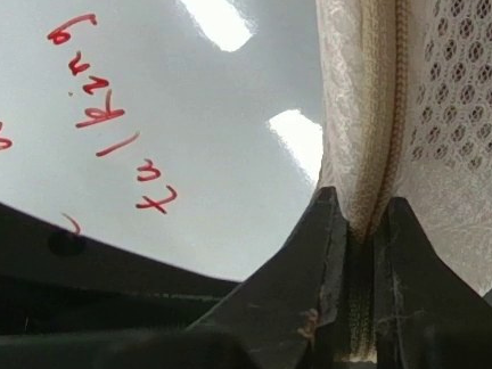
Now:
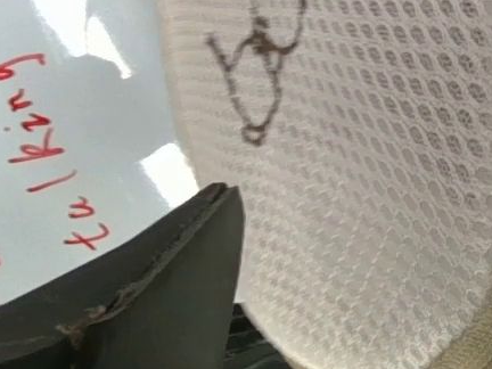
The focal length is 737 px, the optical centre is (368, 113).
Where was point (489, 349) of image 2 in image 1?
moved
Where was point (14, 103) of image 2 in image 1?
[73, 66]
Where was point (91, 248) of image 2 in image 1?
[162, 212]
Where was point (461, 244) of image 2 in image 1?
moved
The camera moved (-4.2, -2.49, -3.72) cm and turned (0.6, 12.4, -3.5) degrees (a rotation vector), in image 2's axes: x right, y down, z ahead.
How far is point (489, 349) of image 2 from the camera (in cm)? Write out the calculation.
Same point in image 1: it moved, so can't triangulate
Depth by eye ~ 12.7 cm
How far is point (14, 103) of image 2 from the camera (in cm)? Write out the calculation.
Same point in image 1: (73, 66)
Lens distortion: small
Corrected for the turn = (73, 66) rotated by (-0.6, -12.4, 3.5) degrees = (-129, 43)
Shift in x = -129 - 14 = -143 px
Pixels from centre = -129 - 368 = -497 px
Depth = (focal length * move right - pixels from centre * move ahead) / shift = (737 * (-4.2) - (-497) * (-3.72)) / (-143) = (-3095.4 - 1848.84) / (-143) = -4944.24 / (-143) = 34.6 cm
